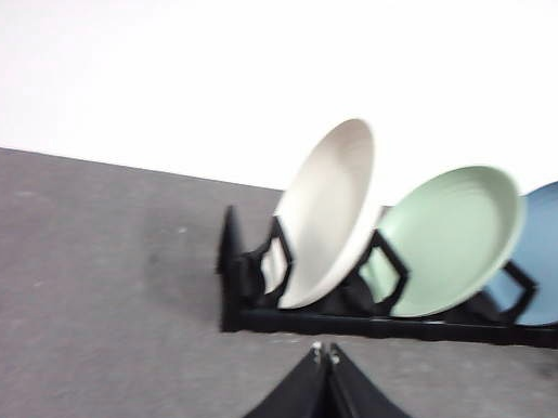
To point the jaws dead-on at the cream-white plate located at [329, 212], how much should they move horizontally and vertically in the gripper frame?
Move the gripper 0.4 centimeters to the right and 5.8 centimeters down.
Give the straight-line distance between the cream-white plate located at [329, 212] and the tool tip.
37.9 centimeters in a straight line.
